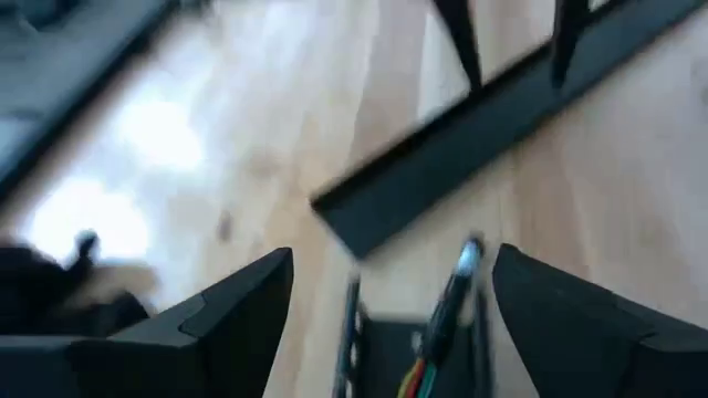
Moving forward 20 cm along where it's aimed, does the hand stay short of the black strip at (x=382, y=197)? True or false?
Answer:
False
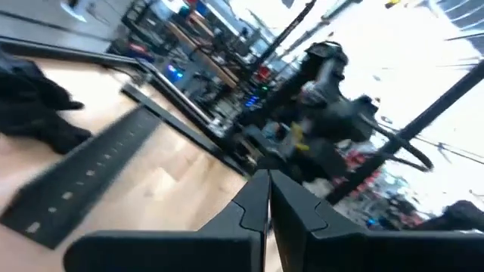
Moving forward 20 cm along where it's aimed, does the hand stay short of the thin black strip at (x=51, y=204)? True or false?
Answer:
False
